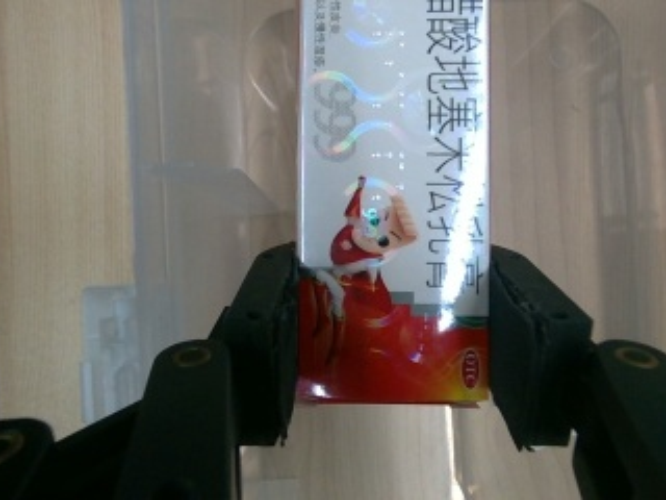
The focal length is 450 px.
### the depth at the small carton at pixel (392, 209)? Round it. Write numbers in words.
nine centimetres

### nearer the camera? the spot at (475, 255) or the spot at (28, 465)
the spot at (28, 465)

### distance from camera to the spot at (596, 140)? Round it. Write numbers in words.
twenty centimetres

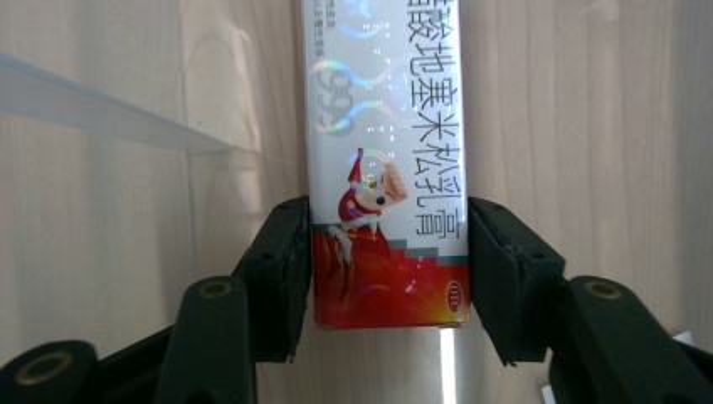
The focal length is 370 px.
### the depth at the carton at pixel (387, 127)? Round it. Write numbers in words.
nine centimetres

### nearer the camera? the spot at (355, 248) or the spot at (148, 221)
the spot at (355, 248)

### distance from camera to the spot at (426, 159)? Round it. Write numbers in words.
eight centimetres

